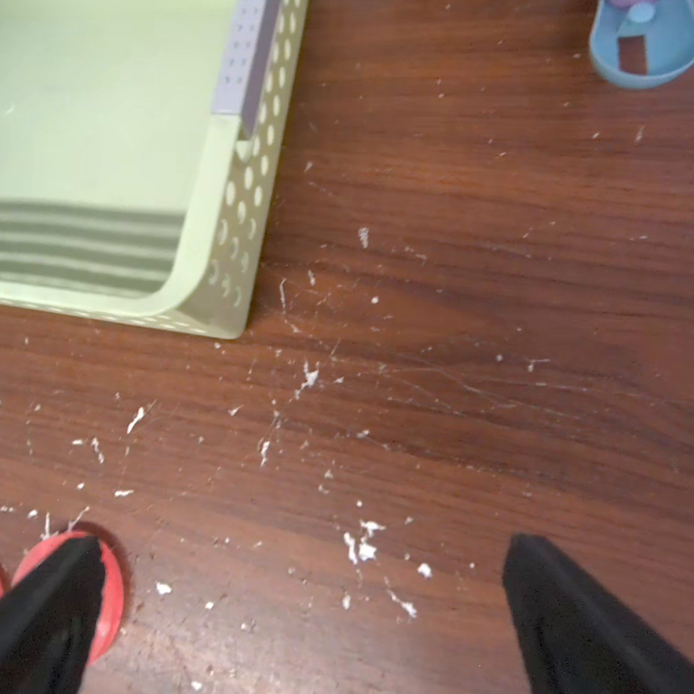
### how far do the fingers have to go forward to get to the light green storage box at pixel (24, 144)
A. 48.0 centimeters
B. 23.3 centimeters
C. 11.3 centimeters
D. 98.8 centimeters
B. 23.3 centimeters

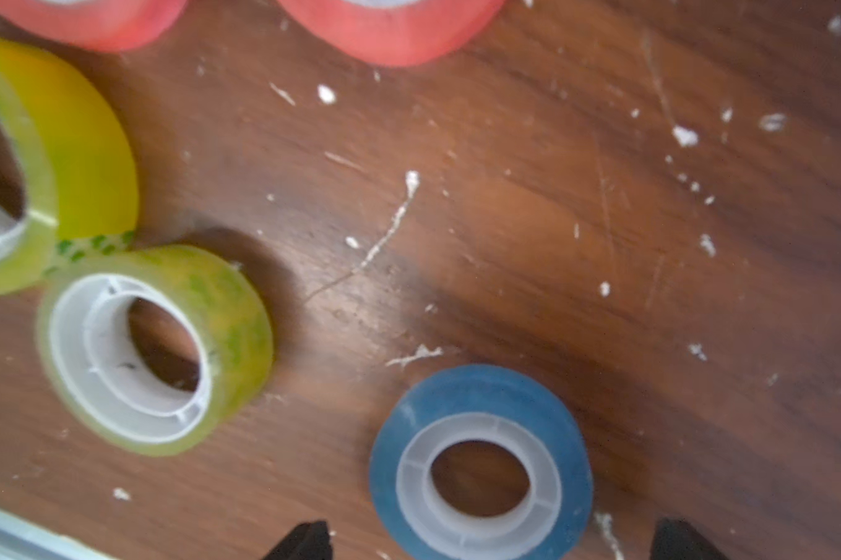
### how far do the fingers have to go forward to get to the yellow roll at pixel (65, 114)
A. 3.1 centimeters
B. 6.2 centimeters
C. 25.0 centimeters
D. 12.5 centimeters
A. 3.1 centimeters

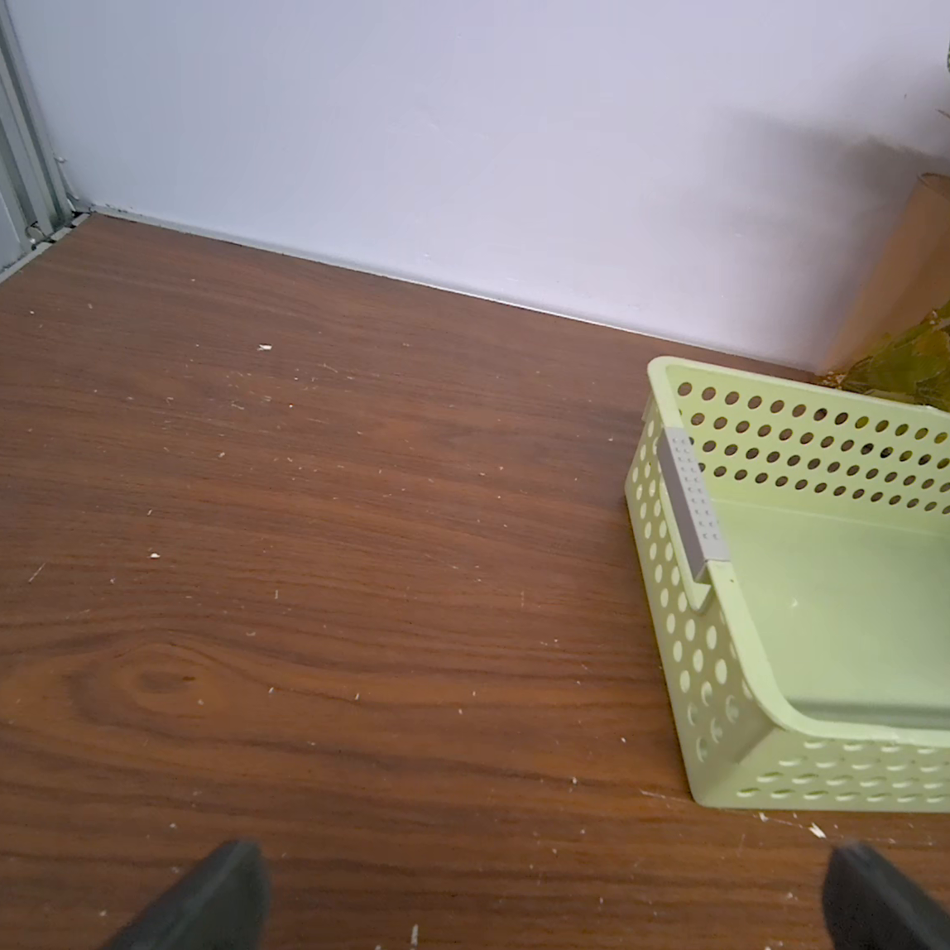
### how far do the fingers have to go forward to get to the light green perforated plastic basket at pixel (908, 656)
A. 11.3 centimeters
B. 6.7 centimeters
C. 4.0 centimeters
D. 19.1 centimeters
D. 19.1 centimeters

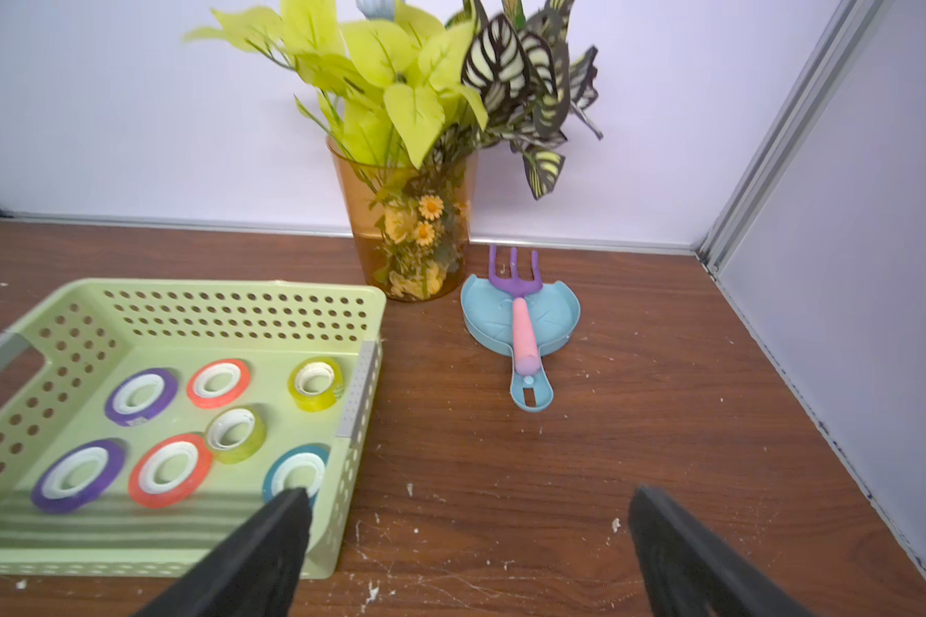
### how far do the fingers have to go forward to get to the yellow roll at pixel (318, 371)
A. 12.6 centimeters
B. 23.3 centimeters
B. 23.3 centimeters

